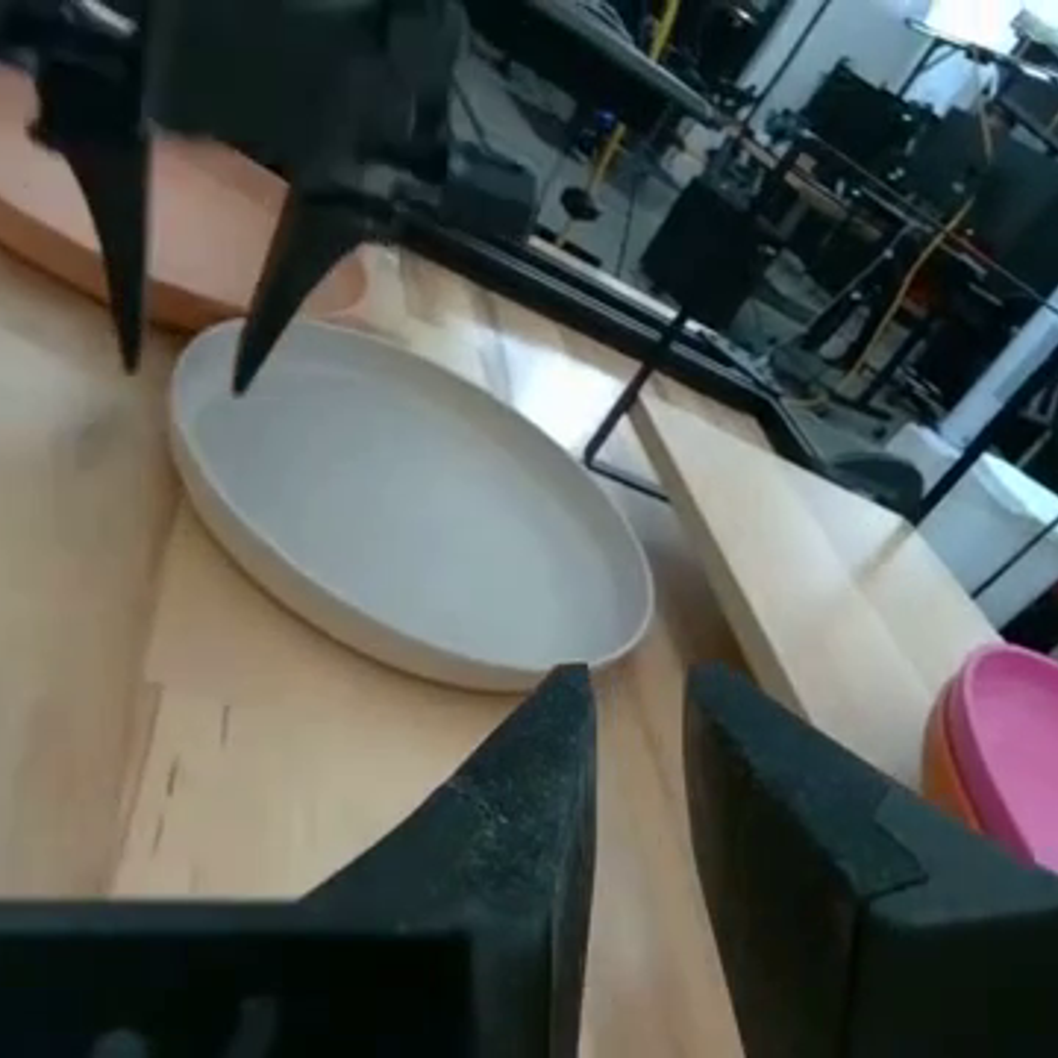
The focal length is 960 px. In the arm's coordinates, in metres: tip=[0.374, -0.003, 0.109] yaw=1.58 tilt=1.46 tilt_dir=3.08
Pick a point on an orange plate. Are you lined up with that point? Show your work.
Orange plate: at (953, 771)
Spot straight below the gripper: below the picture
Offset right in the picture ≈ 0.127 m
Offset up in the picture ≈ 0.098 m
Picture right, in the arm's axes = (cos(yaw), sin(yaw)) = (cos(1.58), sin(1.58)) = (-0.009, 1.000)
Picture up, in the arm's axes = (-sin(yaw), cos(yaw)) = (-1.000, -0.009)
Move = offset right × picture right + offset up × picture up = 0.127 × (-0.009, 1.000) + 0.098 × (-1.000, -0.009) = (-0.099, 0.126) m
Target = tip + move = (0.374, -0.003) + (-0.099, 0.126) = (0.275, 0.123) m
Length of the move = √((-0.099)² + 0.126²) = 0.160 m
Lined up (within 0.02 m)? 0.160 ≥ 0.02, so no
